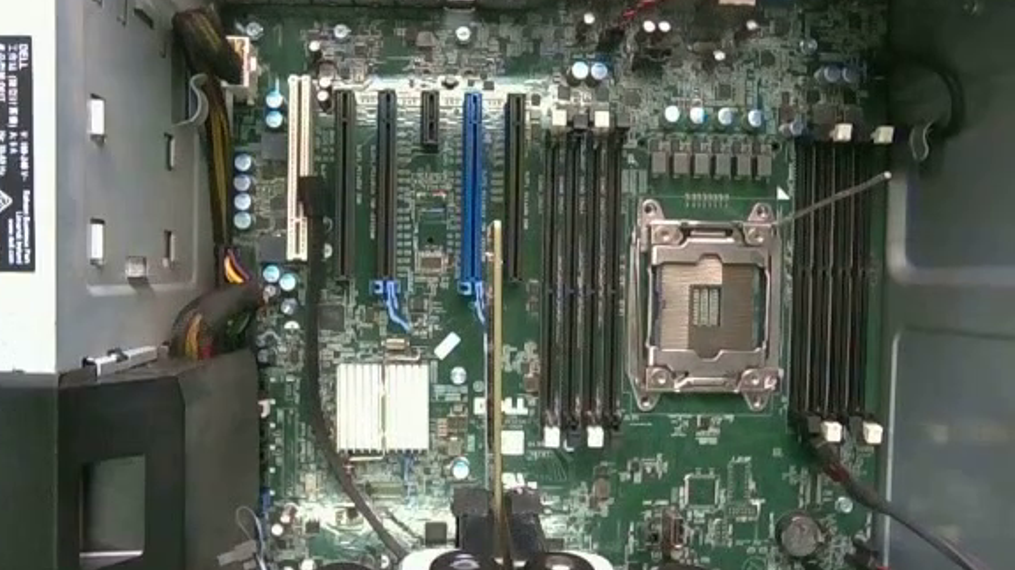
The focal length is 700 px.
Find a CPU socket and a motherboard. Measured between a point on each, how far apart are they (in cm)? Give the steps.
CPU socket: at (703, 320), depth ≈ 34.0 cm
Motherboard: at (572, 283), depth ≈ 33.7 cm
Difference in the image plane ≈ 6.7 cm
Depth difference = 34.0 - 33.7 = 0.3 cm
Straight-line distance = sqrt(difference in the image plane^2 + depth difference^2) = sqrt(6.7^2 + 0.3^2) = 6.7 cm
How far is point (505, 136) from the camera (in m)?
0.334
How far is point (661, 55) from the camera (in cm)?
32.9
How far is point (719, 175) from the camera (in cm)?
33.6
